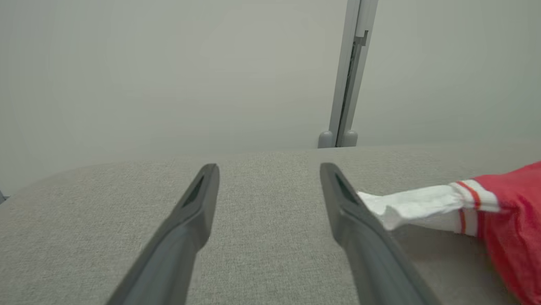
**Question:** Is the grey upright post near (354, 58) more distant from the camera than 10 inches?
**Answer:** Yes.

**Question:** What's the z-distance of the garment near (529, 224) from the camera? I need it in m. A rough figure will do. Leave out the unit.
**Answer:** 0.15

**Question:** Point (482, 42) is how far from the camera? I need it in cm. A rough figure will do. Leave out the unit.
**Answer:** 63

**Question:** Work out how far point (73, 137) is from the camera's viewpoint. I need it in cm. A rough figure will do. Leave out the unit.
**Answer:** 66

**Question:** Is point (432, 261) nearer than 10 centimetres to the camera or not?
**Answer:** No.

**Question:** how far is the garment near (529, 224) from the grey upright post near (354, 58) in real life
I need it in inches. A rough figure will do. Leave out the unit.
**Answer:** 23

